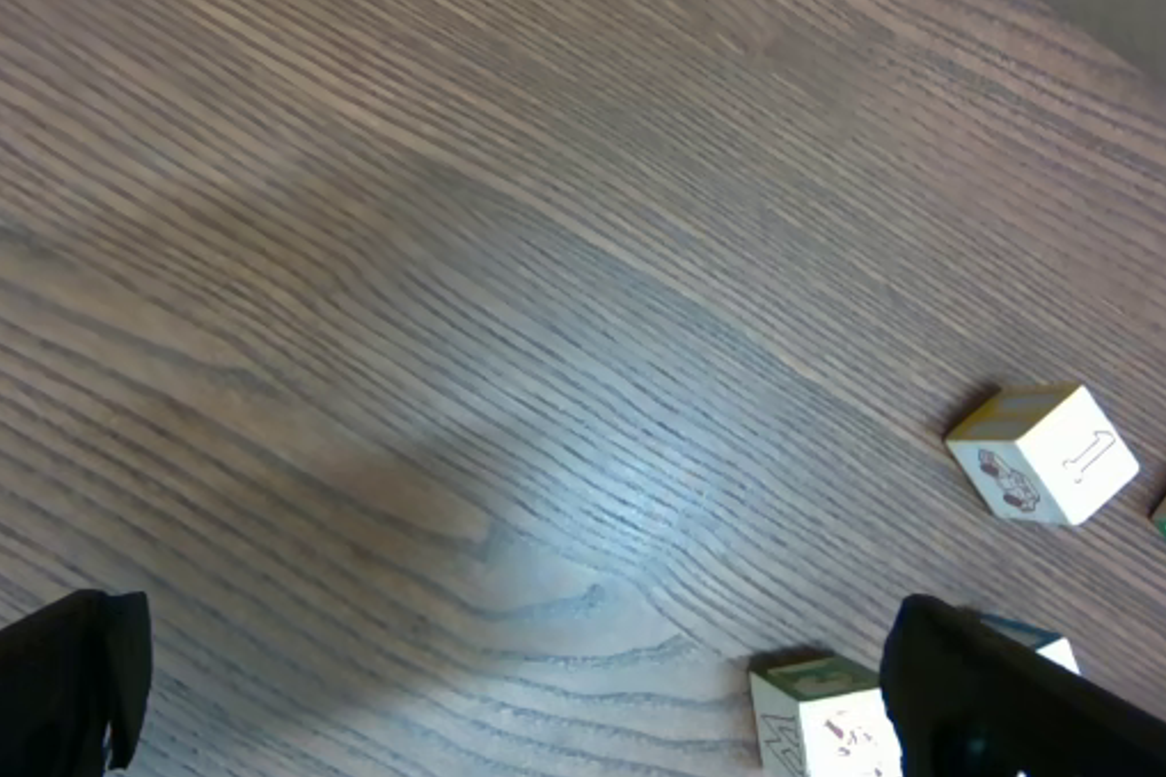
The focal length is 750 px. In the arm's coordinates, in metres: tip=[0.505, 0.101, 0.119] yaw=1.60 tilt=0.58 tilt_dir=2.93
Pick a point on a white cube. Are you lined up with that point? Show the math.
White cube: pixel (1038, 448)
Going straight down, the gripper lands at: (422, 535)
Error right in the picture ~ 0.174 m
Error up in the picture ~ 0.026 m
Picture right, in the arm's axes = (cos(yaw), sin(yaw)) = (cos(1.60), sin(1.60)) = (-0.029, 1.000)
Picture up, in the arm's axes = (-sin(yaw), cos(yaw)) = (-1.000, -0.029)
Move = error right * picture right + error up * picture up = 0.174 * (-0.029, 1.000) + 0.026 * (-1.000, -0.029) = (-0.031, 0.173) m
Target = tip + move = (0.505, 0.101) + (-0.031, 0.173) = (0.474, 0.274) m
Length of the move = sqrt((-0.031)**2 + 0.173**2) = 0.176 m
Lined up (within 0.02 m)? 0.176 >= 0.02, so no
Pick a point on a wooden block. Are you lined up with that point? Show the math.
Wooden block: pixel (830, 739)
Going straight down, the gripper lands at: (422, 535)
Error right in the picture ~ 0.107 m
Error up in the picture ~ -0.052 m
Picture right, in the arm's axes = (cos(yaw), sin(yaw)) = (cos(1.60), sin(1.60)) = (-0.029, 1.000)
Picture up, in the arm's axes = (-sin(yaw), cos(yaw)) = (-1.000, -0.029)
Move = error right * picture right + error up * picture up = 0.107 * (-0.029, 1.000) + (-0.052) * (-1.000, -0.029) = (0.049, 0.109) m
Target = tip + move = (0.505, 0.101) + (0.049, 0.109) = (0.554, 0.210) m
Length of the move = sqrt(0.049**2 + 0.109**2) = 0.120 m
Lined up (within 0.02 m)? 0.120 >= 0.02, so no
